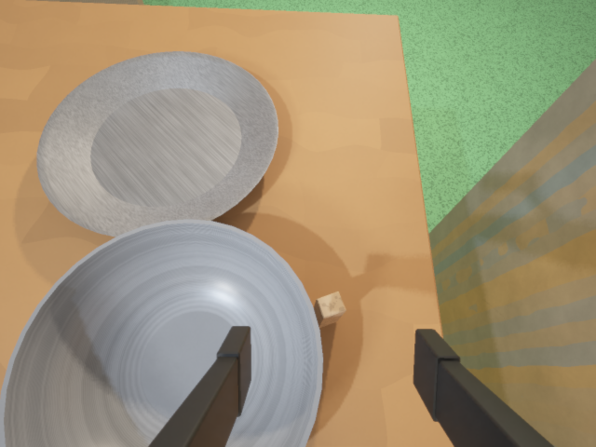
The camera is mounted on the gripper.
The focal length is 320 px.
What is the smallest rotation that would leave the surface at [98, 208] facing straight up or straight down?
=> 24 deg.
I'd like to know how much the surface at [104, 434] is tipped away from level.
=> 41 deg.
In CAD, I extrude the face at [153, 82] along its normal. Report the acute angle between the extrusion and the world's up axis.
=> 24 deg.
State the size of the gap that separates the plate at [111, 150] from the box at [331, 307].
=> 10.9cm.
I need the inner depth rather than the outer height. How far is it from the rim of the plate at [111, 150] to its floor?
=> 1.7cm.
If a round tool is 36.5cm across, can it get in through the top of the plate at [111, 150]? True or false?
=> False.
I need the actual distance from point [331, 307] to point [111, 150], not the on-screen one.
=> 26.9cm.
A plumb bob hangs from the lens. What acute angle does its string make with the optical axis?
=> 25 deg.
